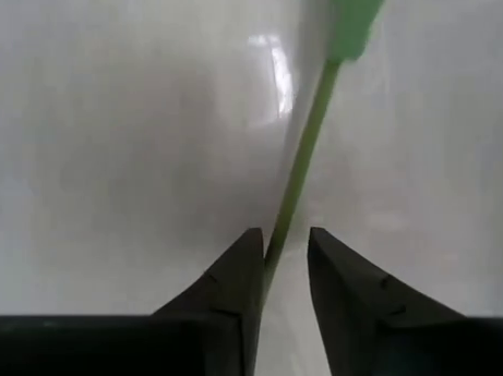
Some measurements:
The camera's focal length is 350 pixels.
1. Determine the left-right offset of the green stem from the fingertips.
right: 1.3 cm
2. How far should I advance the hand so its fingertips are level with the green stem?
1.7 cm
